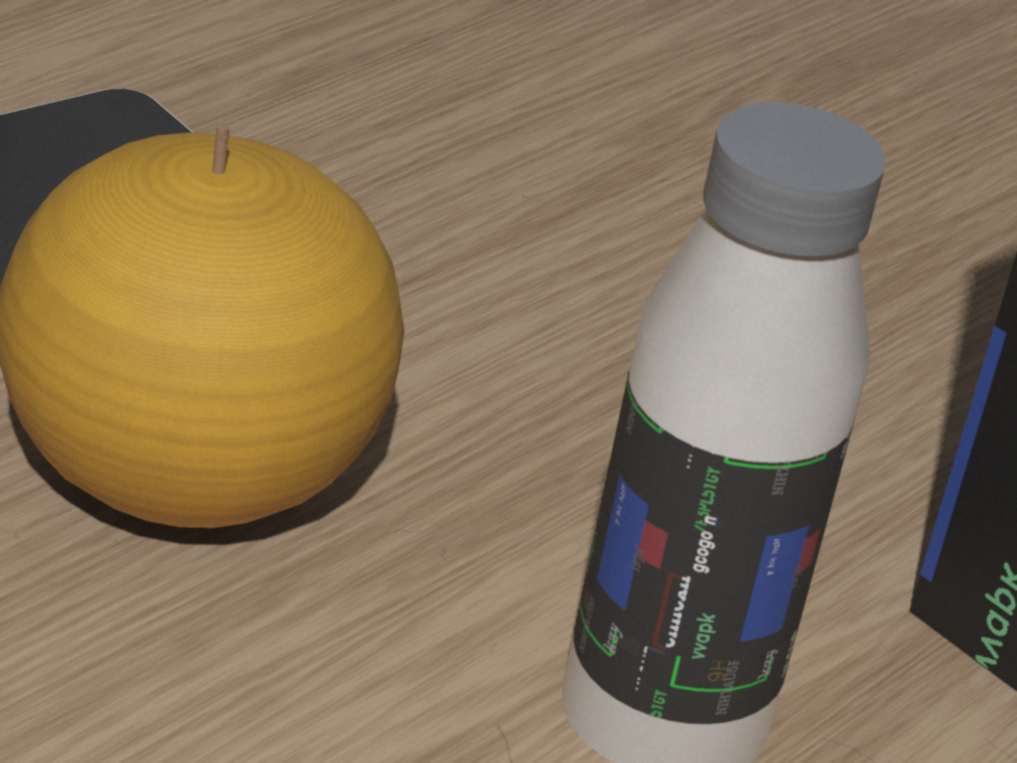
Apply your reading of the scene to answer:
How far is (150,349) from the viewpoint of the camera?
0.544 m

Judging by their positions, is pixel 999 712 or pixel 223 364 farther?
pixel 999 712

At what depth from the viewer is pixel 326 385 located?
1.826 ft

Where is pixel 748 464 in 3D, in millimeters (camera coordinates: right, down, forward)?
(43, 15, 507)

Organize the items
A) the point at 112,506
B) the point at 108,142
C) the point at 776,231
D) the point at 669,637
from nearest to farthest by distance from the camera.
the point at 776,231, the point at 669,637, the point at 112,506, the point at 108,142

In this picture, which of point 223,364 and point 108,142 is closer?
point 223,364

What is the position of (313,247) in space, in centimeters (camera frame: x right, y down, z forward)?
(-3.8, -2.6, 55.7)

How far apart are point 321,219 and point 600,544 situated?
0.087 metres

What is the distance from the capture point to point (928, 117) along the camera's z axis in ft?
2.586

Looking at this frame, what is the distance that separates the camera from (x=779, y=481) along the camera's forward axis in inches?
20.10

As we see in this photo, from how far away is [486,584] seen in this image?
0.592 m

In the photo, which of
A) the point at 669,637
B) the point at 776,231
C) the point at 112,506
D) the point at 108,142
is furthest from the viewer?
the point at 108,142

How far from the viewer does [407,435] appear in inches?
24.82

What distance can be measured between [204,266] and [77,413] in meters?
0.039

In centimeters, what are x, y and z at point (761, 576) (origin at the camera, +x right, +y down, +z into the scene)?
(4.7, 3.6, 52.4)

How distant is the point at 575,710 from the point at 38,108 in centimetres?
23.7

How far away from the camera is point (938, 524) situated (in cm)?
59.1

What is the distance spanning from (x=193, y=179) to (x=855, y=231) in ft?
0.460

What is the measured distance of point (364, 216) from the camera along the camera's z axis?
22.88 inches

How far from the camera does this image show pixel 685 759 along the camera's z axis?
1.798ft

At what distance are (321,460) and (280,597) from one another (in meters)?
0.032

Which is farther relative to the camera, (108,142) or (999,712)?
(108,142)
